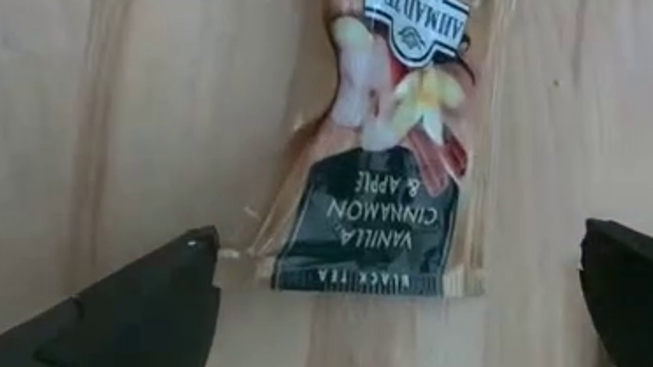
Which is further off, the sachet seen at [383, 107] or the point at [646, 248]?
The sachet seen at [383, 107]
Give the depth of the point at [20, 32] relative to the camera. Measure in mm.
92 millimeters
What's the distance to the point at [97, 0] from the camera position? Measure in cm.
9.6 centimeters
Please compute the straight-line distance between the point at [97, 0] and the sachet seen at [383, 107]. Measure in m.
0.055 meters
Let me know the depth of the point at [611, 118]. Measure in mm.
152 millimeters
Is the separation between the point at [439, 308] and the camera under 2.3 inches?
Nope
